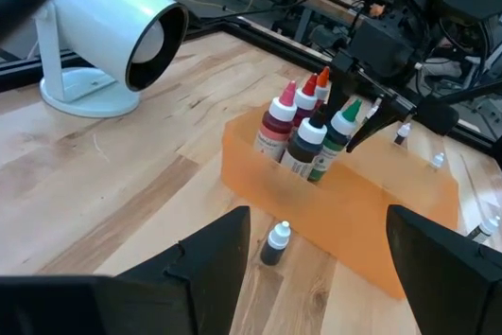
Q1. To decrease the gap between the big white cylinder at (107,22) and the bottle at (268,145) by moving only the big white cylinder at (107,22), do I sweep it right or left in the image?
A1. right

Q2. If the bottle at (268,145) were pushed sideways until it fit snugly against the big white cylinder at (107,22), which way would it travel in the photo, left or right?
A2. left

